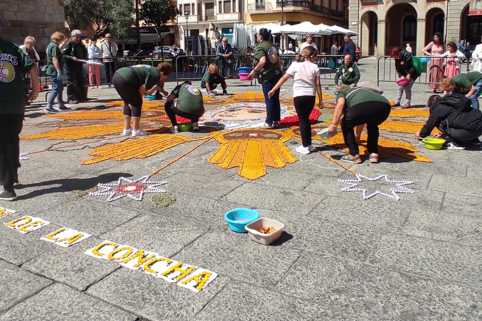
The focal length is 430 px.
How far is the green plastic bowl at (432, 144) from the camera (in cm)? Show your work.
Opposite edges: (421, 140), (444, 143)
Physical size ≈ 31.3 cm
Apparent size = √((444 - 421)² + (143 - 140)²) = 23 px
Distance from the camera = focal length × physical size / apparent size = 430 × 31.3 / 23 = 585.2 cm
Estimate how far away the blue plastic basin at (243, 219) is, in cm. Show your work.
Opposite edges: (224, 217), (259, 217)
Physical size ≈ 28.8 cm
Apparent size = 259 - 224 = 35 px
Distance from the camera = focal length × physical size / apparent size = 430 × 28.8 / 35 = 353.8 cm
